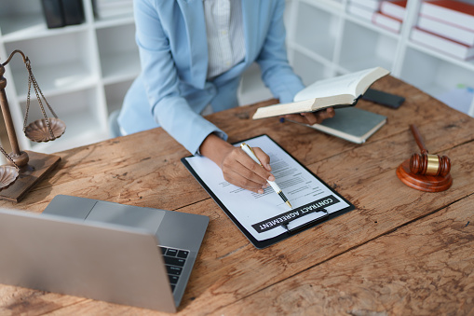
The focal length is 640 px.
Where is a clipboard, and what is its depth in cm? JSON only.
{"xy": [281, 224], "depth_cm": 106.0}
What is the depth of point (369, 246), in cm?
102.4
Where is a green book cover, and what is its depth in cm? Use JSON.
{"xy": [351, 124], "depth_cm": 130.8}
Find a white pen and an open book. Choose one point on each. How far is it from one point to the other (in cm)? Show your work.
White pen: at (270, 183), depth ~ 111.1 cm
Open book: at (327, 93), depth ~ 120.0 cm
Offset in the image plane ~ 19.8 cm
Depth offset = 120.0 - 111.1 = 8.9 cm
Straight-line distance = sqrt(offset in the image plane**2 + depth offset**2) = sqrt(19.8**2 + 8.9**2) = 21.7 cm
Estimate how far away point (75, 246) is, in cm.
87.1
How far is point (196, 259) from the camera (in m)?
1.00
